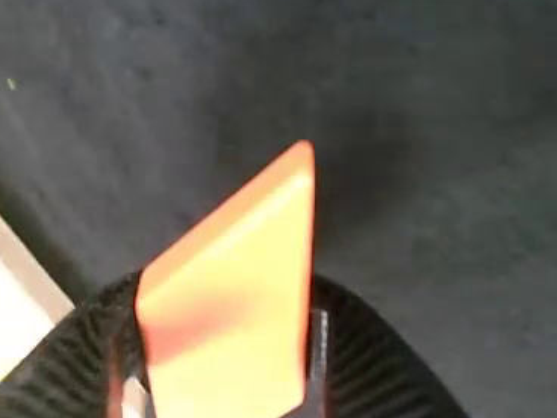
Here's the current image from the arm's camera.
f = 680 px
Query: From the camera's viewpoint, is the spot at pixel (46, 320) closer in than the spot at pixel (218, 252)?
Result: No.
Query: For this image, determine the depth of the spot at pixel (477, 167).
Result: 0.129 m.
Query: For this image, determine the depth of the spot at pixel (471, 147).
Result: 0.126 m.
